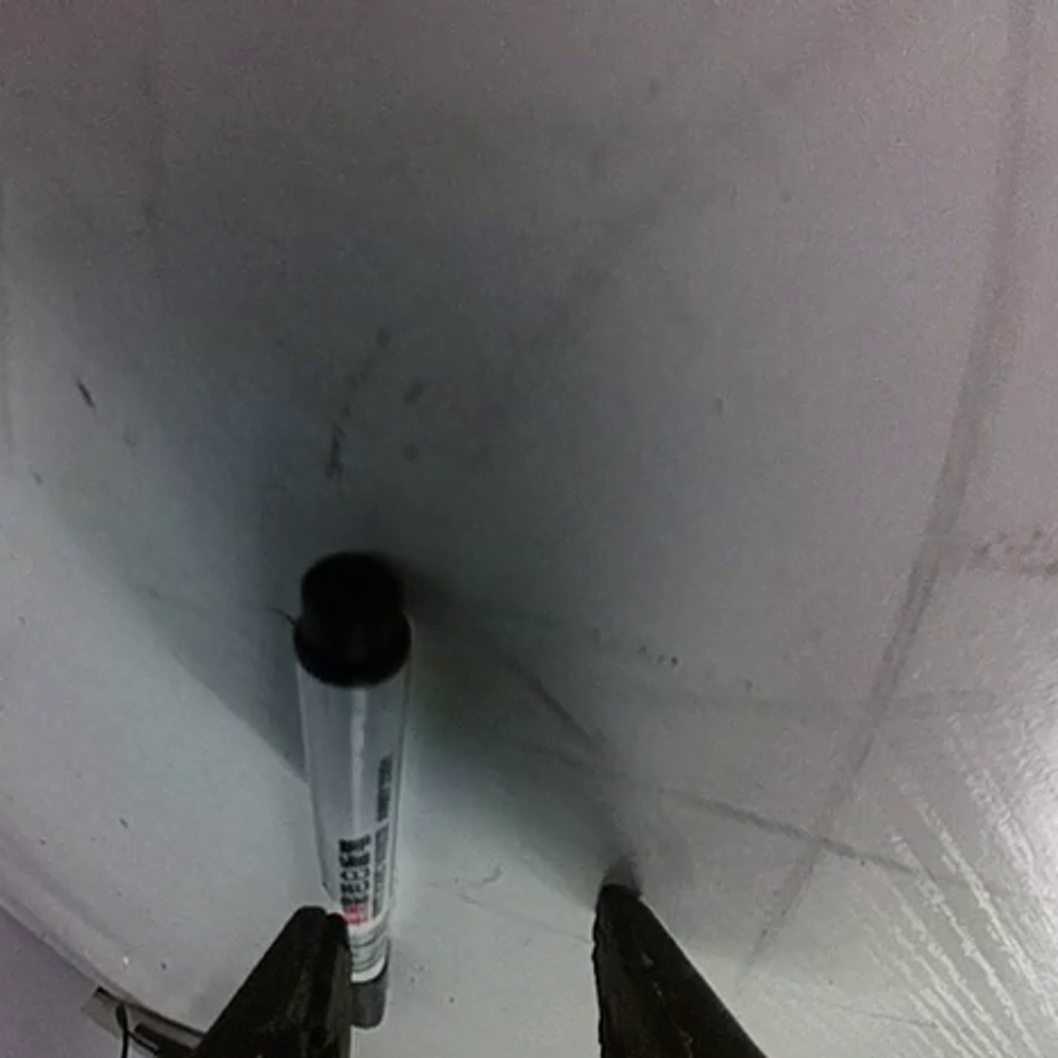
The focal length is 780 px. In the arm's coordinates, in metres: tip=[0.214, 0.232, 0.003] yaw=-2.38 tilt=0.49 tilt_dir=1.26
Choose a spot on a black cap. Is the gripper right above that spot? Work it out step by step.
Black cap: pixel (353, 631)
Going straight down, the gripper lands at: (516, 868)
Offset right in the picture: about -0.015 m
Offset up in the picture: about 0.049 m
Picture right, in the arm's axes = (cos(yaw), sin(yaw)) = (cos(-2.38), sin(-2.38)) = (-0.724, -0.690)
Picture up, in the arm's axes = (-sin(yaw), cos(yaw)) = (0.690, -0.724)
Move = offset right * picture right + offset up * picture up = -0.015 * (-0.724, -0.690) + 0.049 * (0.690, -0.724) = (0.045, -0.025) m
Target = tip + move = (0.214, 0.232) + (0.045, -0.025) = (0.259, 0.207) m
Distance to move = sqrt(0.045^2 + (-0.025)^2) = 0.051 m
Lined up (within 0.02 m)? 0.051 >= 0.02, so no
